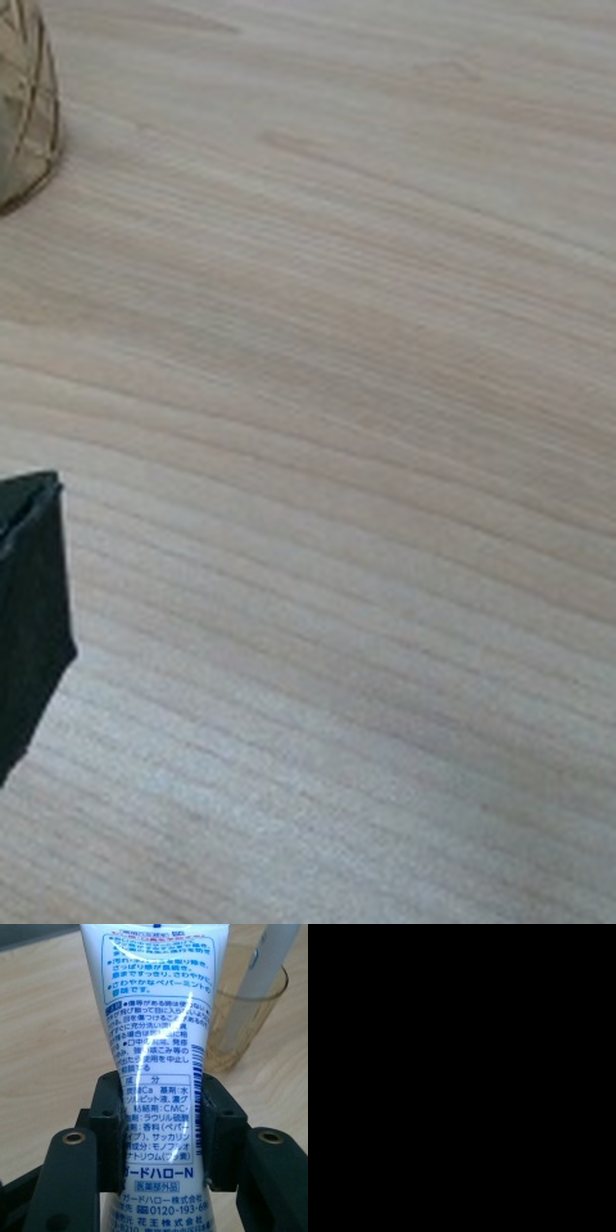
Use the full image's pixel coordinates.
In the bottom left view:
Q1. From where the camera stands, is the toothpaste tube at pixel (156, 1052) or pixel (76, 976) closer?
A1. The toothpaste tube at pixel (156, 1052)

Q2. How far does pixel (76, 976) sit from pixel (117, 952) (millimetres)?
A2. 299 millimeters

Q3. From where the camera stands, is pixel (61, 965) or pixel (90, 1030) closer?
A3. Pixel (90, 1030)

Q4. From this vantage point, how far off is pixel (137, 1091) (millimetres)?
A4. 87 millimeters

